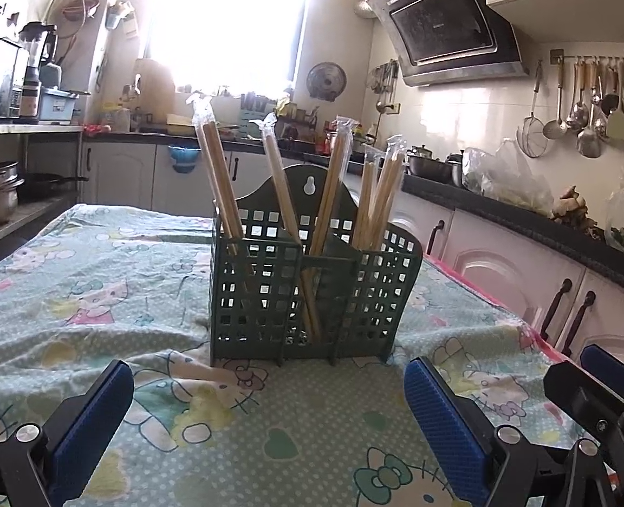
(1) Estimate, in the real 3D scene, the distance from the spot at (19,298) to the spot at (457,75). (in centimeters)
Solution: Approx. 177.2 cm.
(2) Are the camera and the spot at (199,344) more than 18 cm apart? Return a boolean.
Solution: True
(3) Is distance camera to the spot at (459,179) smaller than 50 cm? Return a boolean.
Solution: False
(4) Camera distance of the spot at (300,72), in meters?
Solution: Approx. 2.190 m.
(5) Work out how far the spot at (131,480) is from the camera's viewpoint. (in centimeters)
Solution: Approx. 12.9 cm.
